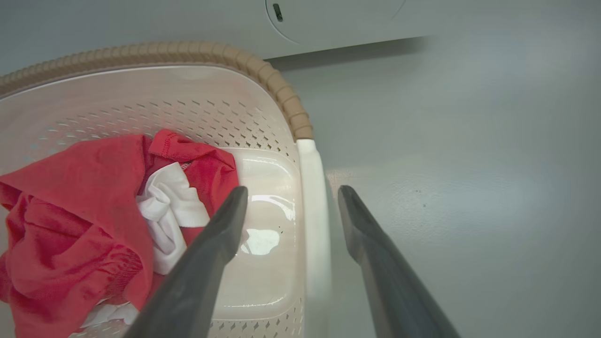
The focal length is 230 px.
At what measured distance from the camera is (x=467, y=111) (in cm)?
20.2

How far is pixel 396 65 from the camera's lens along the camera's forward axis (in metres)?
0.222

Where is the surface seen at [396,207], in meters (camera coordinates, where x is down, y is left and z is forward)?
(0.017, -0.086, 0.209)

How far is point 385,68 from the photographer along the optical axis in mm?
224

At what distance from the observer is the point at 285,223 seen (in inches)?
8.35

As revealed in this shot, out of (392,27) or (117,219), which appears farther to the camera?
(392,27)

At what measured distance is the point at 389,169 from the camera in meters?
0.213

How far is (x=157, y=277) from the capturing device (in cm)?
18.0

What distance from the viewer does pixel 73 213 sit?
15.7 centimetres

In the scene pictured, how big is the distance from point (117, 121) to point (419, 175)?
10.01 inches

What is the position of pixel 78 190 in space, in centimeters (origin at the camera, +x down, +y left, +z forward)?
(0.1, 15.7, 15.8)

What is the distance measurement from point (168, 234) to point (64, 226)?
6.9cm

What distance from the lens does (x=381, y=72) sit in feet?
0.739

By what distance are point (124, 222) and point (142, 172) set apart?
1.53 inches

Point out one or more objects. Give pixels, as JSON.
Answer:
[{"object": "handle", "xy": [312, 211]}]

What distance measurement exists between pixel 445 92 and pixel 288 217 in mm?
183
